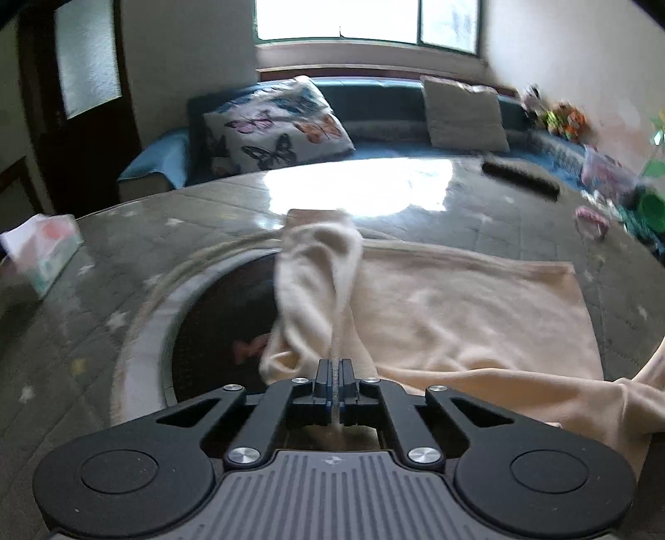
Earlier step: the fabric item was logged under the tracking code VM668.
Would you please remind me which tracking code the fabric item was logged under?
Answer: The fabric item was logged under the tracking code VM668.
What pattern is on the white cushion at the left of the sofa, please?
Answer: Colourful butterflies
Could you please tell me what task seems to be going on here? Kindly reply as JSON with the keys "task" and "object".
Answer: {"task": "handling or folding fabric", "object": "cream cloth"}
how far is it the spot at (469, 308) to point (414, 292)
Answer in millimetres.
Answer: 51
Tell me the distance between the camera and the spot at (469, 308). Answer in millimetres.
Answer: 247
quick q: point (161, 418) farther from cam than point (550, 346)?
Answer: no
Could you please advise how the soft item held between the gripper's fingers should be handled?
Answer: Grip it gently by an edge and move it slowly so that it doesn't bunch up or snag.
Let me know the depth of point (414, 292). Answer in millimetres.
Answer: 264
